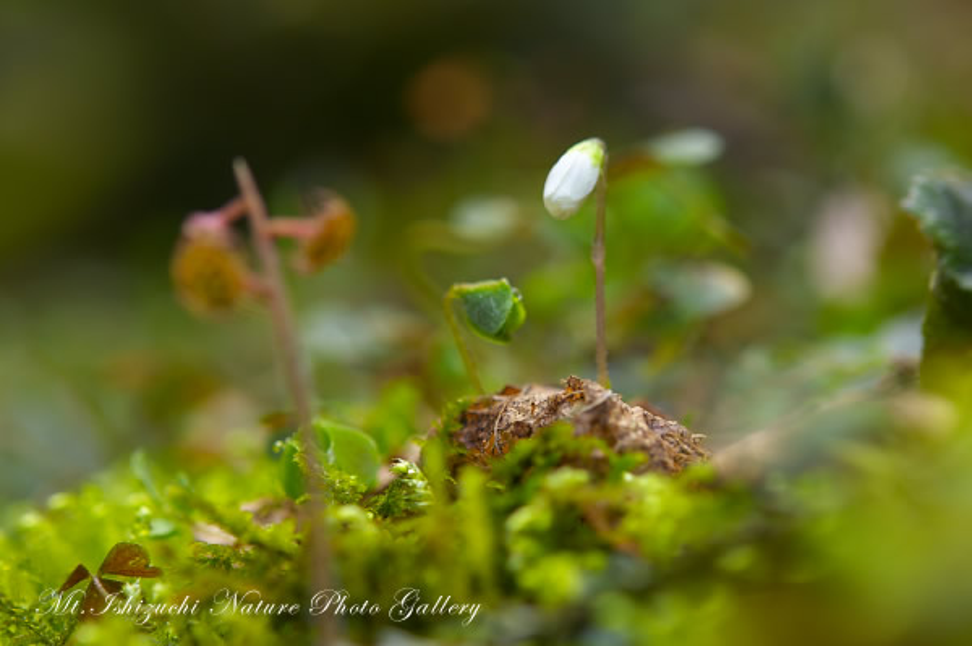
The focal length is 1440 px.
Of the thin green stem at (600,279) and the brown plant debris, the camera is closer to the brown plant debris.
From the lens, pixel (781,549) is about 151 mm away.
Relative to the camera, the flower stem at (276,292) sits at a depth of 184 mm.
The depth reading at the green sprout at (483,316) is 193 mm.
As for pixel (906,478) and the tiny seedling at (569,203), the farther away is the tiny seedling at (569,203).
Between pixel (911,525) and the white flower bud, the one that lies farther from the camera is the white flower bud.
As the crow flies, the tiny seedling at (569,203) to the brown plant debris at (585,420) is 35 mm.
